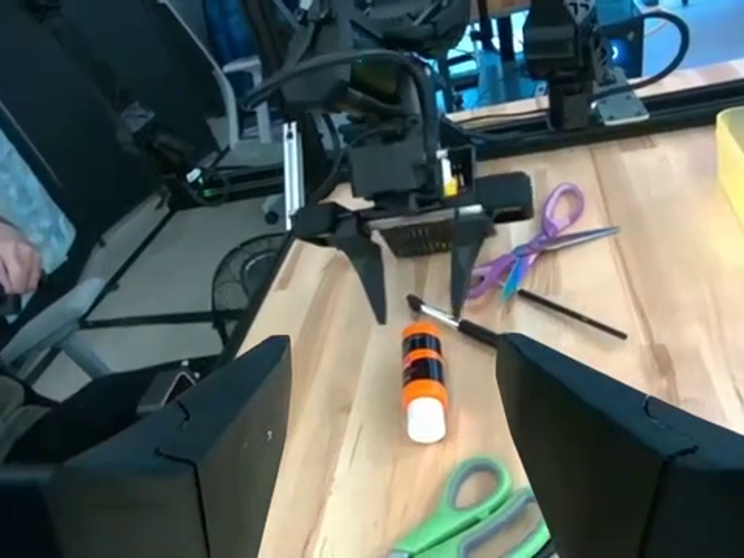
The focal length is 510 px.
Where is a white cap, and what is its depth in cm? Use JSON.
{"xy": [425, 409], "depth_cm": 36.4}
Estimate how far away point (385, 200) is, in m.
0.38
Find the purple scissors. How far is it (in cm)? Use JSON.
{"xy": [507, 268], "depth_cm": 49.3}
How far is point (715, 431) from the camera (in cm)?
6.8
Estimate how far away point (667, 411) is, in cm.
7.3
